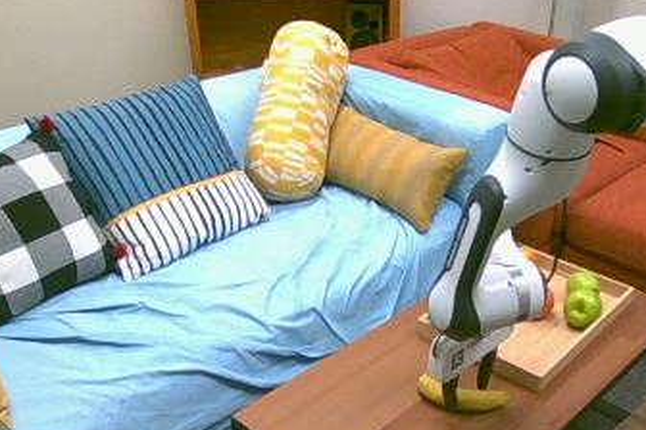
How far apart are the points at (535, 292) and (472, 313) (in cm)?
11.5
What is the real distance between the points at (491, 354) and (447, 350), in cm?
15.7
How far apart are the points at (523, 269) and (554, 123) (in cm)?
25.7
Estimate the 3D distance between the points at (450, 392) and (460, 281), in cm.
29.7
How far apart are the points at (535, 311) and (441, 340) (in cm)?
16.3
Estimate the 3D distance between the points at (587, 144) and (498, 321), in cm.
27.9
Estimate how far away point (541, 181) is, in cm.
96.2
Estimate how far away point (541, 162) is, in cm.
94.9
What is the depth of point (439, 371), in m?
1.229
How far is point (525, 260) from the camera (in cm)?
113.3
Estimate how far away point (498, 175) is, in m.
0.987
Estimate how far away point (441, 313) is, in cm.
109.8
